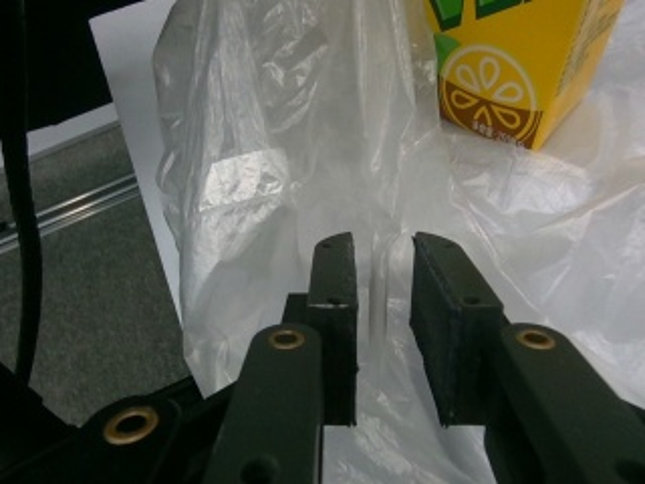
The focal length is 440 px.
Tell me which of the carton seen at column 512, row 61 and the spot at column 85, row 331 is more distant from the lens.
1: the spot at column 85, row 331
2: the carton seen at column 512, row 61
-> 1
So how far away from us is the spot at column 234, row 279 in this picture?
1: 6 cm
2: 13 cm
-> 2
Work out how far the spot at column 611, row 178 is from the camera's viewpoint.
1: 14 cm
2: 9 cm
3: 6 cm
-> 1
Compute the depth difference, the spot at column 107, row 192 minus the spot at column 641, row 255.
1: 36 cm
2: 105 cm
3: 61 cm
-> 2
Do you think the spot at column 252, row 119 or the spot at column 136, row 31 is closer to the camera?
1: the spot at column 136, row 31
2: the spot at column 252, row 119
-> 2
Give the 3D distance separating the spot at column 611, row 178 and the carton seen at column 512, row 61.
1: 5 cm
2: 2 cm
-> 1
